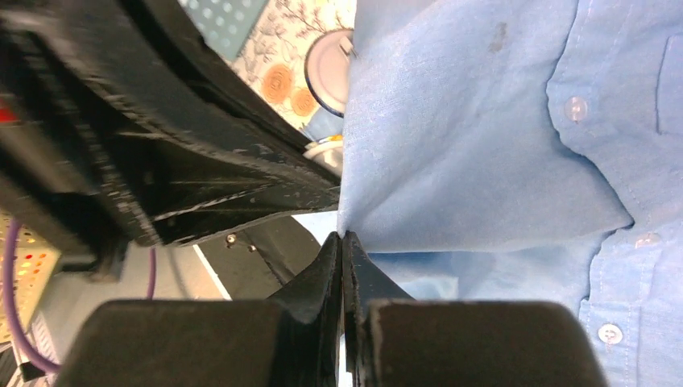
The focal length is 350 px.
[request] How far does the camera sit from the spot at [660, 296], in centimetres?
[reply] 18.9 centimetres
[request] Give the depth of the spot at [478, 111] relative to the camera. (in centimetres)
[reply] 17.8 centimetres
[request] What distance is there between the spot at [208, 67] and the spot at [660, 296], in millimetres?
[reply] 250 millimetres
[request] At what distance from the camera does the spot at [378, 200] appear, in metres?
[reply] 0.146 metres
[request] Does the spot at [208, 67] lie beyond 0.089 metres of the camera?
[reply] yes
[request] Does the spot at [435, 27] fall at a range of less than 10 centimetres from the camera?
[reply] no
